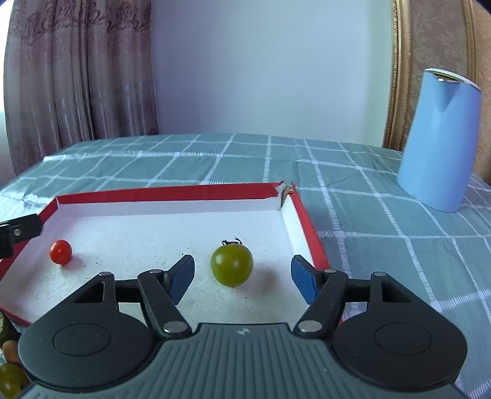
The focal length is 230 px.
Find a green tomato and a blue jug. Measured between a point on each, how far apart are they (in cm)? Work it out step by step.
Green tomato: at (232, 262), depth ≈ 17.4 cm
Blue jug: at (435, 169), depth ≈ 27.8 cm
Offset across the image ≈ 34.2 cm
Depth offset = 27.8 − 17.4 = 10.4 cm
Total distance = √(offset across the image² + depth offset²) = √(34.2² + 10.4²) = 35.7 cm
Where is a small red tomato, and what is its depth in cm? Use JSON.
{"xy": [60, 252], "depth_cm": 17.9}
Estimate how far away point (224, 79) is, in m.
1.014
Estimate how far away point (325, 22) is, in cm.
70.0
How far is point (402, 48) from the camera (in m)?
0.543
